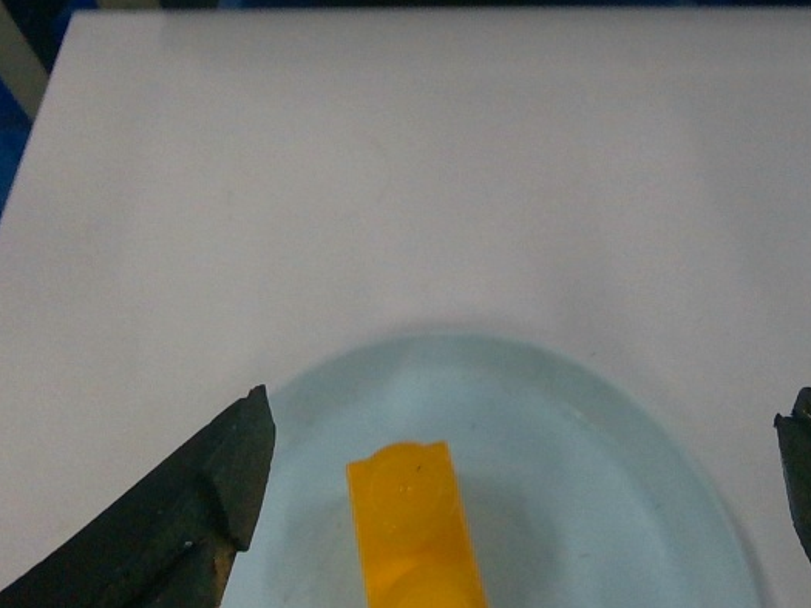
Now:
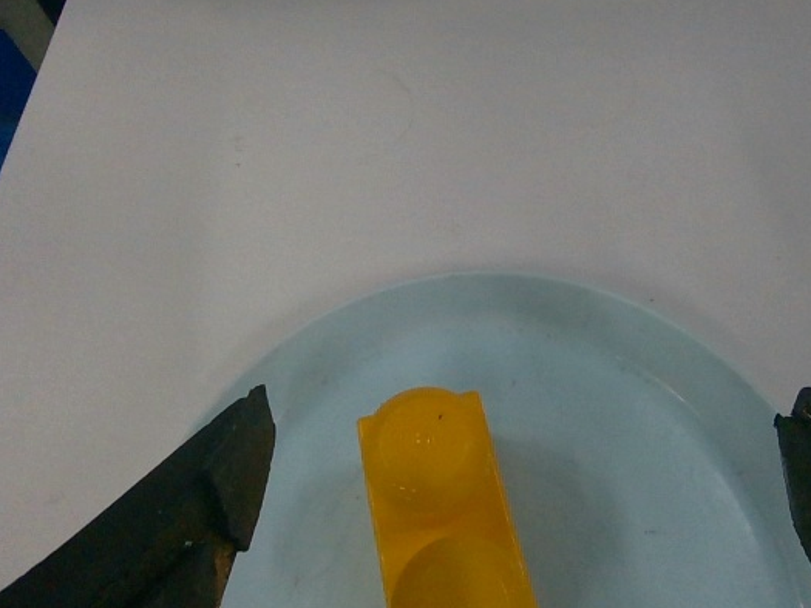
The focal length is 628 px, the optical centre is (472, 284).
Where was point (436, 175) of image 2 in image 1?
[409, 234]
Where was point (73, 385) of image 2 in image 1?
[80, 421]
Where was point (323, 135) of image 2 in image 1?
[308, 191]
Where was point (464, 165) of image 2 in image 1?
[434, 226]
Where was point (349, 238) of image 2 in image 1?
[331, 291]
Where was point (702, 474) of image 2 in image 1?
[627, 507]
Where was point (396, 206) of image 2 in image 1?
[373, 262]
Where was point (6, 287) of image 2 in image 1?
[14, 328]
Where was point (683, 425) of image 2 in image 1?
[614, 465]
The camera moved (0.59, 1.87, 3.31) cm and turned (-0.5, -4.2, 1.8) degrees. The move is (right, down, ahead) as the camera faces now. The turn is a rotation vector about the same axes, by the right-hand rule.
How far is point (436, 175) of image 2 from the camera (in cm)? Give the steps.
In image 1: (409, 234)
Lens distortion: small
Corrected for the turn = (409, 234) rotated by (0.5, 4.2, -1.8) degrees = (454, 230)
Disparity in y = 230 − 175 = 55 px
Pixels from centre = 230 − 284 = -54 px
Depth = (focal length × move down − pixels from centre × move ahead) ÷ disparity = (628 × 1.87 − (-54) × 3.31) ÷ 55 = (1174.36 − (-178.74)) ÷ 55 = 1353.1 ÷ 55 = 24.6 cm
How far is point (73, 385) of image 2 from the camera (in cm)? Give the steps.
In image 1: (80, 421)
Lens distortion: small
Corrected for the turn = (80, 421) rotated by (0.5, 4.2, -1.8) degrees = (146, 421)
Disparity in x = 146 − 73 = 73 px
Pixels from centre = 146 − 472 = -326 px
Depth = (focal length × move right − pixels from centre × move ahead) ÷ disparity = (628 × 0.59 − (-326) × 3.31) ÷ 73 = (370.52 − (-1079.06)) ÷ 73 = 1449.58 ÷ 73 = 19.9 cm
